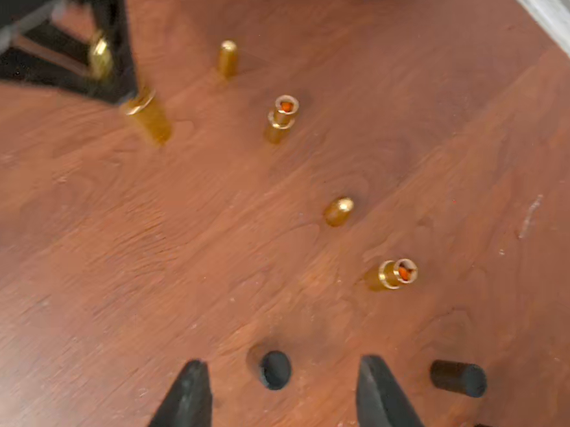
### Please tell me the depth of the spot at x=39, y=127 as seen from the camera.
Maybe 354mm.

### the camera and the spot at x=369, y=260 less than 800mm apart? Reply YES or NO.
YES

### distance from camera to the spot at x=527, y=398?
The camera is 384mm from the spot at x=527, y=398.

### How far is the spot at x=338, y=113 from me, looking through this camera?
407mm, roughly.

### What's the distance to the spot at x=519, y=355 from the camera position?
I'd say 391mm.

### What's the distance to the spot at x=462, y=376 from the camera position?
It's 330mm away.

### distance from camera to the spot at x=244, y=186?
Roughly 377mm.

